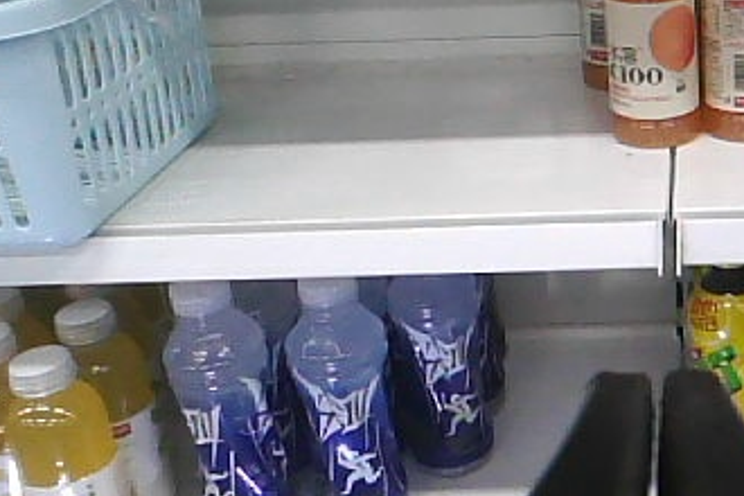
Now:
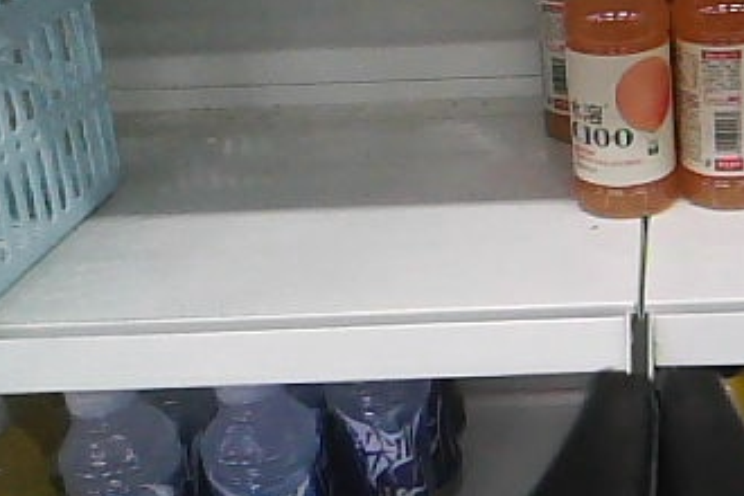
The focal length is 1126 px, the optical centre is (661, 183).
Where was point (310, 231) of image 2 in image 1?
[382, 157]
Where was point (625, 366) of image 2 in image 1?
[656, 268]
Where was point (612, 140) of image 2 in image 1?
[644, 79]
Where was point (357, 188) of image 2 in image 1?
[420, 125]
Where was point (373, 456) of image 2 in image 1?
[431, 364]
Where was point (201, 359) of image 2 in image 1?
[298, 255]
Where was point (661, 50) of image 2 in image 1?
[688, 0]
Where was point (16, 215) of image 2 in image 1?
[137, 136]
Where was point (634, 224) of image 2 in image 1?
[663, 153]
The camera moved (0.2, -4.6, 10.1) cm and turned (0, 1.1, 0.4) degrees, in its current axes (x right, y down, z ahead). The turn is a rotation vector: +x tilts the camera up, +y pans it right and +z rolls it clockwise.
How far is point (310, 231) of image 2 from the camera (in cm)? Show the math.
Same point in image 1: (382, 157)
Lens distortion: small
Corrected for the turn = (382, 157) rotated by (0, -1.1, -0.4) degrees = (359, 159)
Parallax in y = 159 - 231 = -72 px
Pixels from centre = 159 - 183 = -24 px
Depth = (focal length * move down - pixels from centre * move ahead) / parallax = (1126 * (-4.6) - (-24) * 10.1) / (-72) = (-5179.6 - (-242.4)) / (-72) = -4937.2 / (-72) = 68.6 cm
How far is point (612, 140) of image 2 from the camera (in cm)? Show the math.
Same point in image 1: (644, 79)
Lens distortion: small
Corrected for the turn = (644, 79) rotated by (0, -1.1, -0.4) degrees = (622, 79)
Parallax in y = 79 - 140 = -61 px
Pixels from centre = 79 - 183 = -104 px
Depth = (focal length * move down - pixels from centre * move ahead) / parallax = (1126 * (-4.6) - (-104) * 10.1) / (-61) = (-5179.6 - (-1050.4)) / (-61) = -4129.2 / (-61) = 67.7 cm
